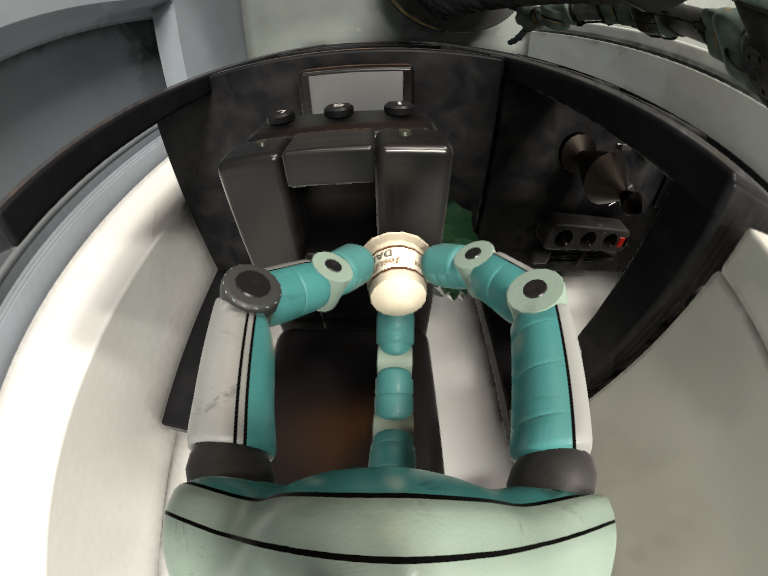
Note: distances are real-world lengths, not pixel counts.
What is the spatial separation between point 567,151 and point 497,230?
7.32 inches

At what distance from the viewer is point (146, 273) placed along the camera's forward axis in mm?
340

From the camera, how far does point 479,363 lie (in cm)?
46.7

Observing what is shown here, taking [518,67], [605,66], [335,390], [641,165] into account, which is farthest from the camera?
[605,66]

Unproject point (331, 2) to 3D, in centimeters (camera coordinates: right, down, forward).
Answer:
(-22.5, -122.4, 84.7)

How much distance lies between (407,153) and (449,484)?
0.463 ft

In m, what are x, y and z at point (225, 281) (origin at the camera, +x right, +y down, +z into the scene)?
(-0.043, -0.002, 0.073)

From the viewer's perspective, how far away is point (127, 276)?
0.308 meters

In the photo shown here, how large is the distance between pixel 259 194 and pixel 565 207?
498 mm

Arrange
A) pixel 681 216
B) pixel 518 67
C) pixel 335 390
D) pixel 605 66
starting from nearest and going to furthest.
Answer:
pixel 681 216, pixel 335 390, pixel 518 67, pixel 605 66

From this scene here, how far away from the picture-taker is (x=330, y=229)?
20.3 centimetres

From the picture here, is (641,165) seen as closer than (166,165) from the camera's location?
Yes

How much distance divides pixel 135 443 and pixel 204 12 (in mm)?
1257

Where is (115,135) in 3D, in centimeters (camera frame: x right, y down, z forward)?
(-22.9, -13.0, 15.6)

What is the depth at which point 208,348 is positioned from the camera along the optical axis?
61 millimetres

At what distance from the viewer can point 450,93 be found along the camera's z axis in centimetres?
32.1

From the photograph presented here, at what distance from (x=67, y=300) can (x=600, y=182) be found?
0.792 meters

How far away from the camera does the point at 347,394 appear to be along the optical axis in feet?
0.613

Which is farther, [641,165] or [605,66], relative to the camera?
[605,66]

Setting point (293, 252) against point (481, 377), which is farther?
point (481, 377)

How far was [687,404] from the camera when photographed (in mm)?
96

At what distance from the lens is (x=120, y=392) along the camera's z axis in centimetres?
26.4

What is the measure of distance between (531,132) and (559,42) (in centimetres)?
92.5
